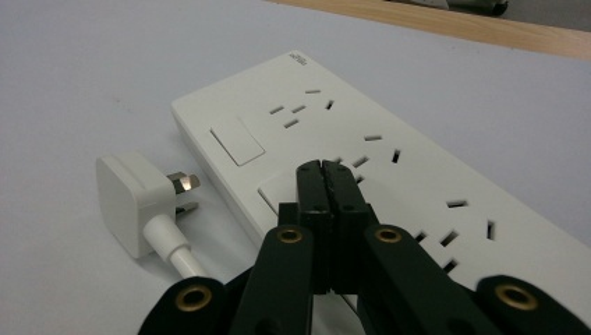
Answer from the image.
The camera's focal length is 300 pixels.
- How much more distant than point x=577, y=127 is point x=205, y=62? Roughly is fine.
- approximately 6 centimetres
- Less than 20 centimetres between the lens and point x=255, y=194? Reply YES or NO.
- YES
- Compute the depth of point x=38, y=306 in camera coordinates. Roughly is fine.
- approximately 12 centimetres
